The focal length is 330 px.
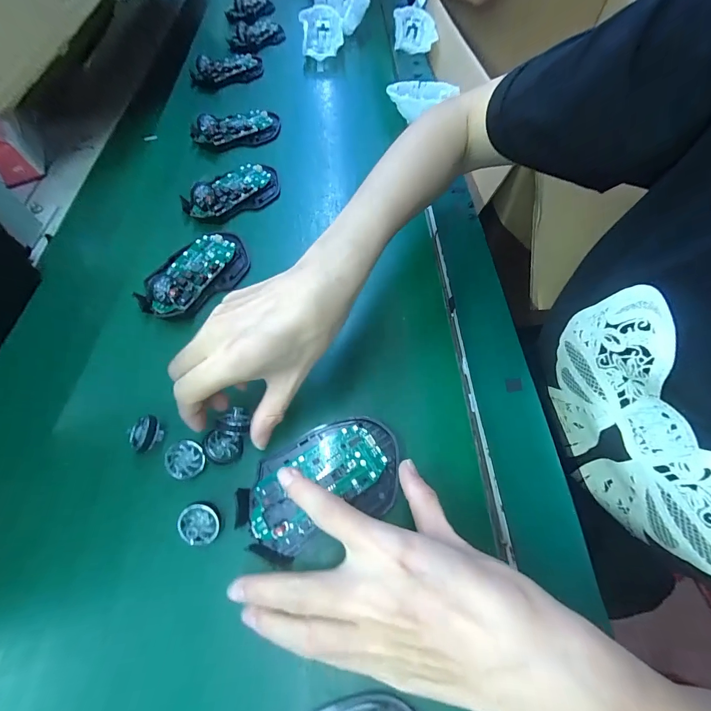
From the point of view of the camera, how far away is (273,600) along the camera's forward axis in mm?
172

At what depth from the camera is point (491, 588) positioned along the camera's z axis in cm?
14.7

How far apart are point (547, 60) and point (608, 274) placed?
0.483ft

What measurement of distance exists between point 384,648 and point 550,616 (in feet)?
0.241

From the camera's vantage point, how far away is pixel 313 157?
0.457m

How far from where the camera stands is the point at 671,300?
0.585 ft

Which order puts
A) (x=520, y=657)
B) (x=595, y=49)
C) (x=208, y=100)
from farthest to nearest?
(x=208, y=100)
(x=595, y=49)
(x=520, y=657)

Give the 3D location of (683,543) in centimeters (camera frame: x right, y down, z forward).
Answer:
(18.7, 10.7, 18.9)

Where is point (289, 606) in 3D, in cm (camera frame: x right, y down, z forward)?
(-3.3, 12.6, 16.7)

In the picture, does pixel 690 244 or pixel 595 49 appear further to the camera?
pixel 595 49

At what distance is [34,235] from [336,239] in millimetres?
332

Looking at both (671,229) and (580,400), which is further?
(580,400)

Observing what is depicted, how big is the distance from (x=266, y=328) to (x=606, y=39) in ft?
0.831

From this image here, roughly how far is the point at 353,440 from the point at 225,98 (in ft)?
1.840

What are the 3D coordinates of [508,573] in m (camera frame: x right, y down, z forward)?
(0.072, 0.102, 0.156)

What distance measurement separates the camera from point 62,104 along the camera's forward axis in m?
0.434

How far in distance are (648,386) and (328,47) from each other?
2.230 feet

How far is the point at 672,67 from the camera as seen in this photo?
0.162 meters

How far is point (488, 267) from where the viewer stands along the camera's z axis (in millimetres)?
342

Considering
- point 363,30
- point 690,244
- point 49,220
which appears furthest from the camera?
point 363,30

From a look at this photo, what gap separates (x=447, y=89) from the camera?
1.518 feet

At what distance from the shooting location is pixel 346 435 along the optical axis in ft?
0.807
